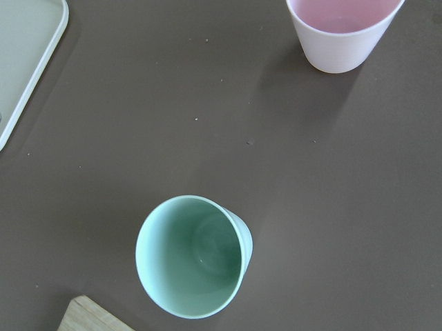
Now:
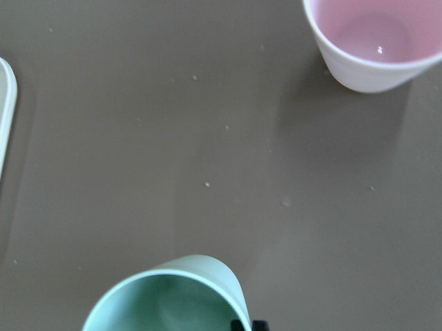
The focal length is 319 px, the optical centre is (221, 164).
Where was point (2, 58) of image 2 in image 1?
out of view
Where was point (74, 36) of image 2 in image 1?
out of view
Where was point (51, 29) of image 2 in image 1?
out of view
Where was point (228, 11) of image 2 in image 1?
out of view
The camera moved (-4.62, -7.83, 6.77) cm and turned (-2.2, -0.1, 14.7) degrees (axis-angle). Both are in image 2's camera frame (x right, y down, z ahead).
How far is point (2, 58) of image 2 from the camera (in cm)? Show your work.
Same point in image 1: out of view, so can't triangulate
Estimated depth ≈ 31.3 cm
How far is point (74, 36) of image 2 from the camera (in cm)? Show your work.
Same point in image 1: out of view, so can't triangulate
Estimated depth ≈ 29.1 cm
